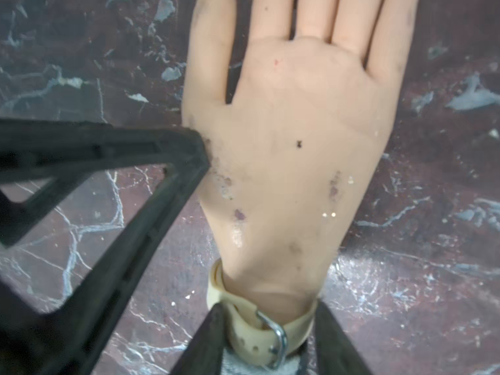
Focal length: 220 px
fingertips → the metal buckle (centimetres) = 1.3
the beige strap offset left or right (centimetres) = 0.7 to the left
